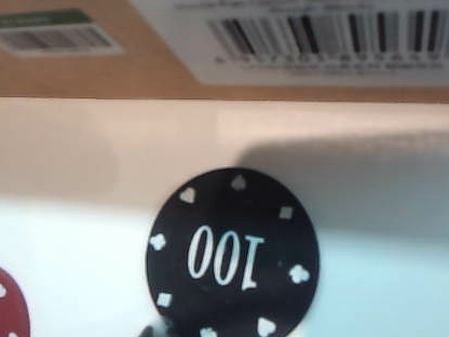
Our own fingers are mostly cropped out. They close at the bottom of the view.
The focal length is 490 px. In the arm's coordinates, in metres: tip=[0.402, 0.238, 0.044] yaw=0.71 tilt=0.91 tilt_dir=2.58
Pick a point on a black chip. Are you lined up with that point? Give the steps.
Black chip: at (231, 259)
Going straight down, the gripper lands at: (186, 325)
Offset right in the image: about 0.011 m
Offset up in the image: about 0.014 m
Image right, in the arm's axes = (cos(yaw), sin(yaw)) = (cos(0.71), sin(0.71)) = (0.758, 0.652)
Image up, in the arm's axes = (-sin(yaw), cos(yaw)) = (-0.652, 0.758)
Move = offset right * image right + offset up * image up = 0.011 * (0.758, 0.652) + 0.014 * (-0.652, 0.758) = (-0.001, 0.018) m
Goal = tip + move = (0.402, 0.238) + (-0.001, 0.018) = (0.401, 0.256) m
Length of the move = sqrt((-0.001)^2 + 0.018^2) = 0.018 m
Lined up (within 0.02 m)? 0.018 < 0.02, so yes
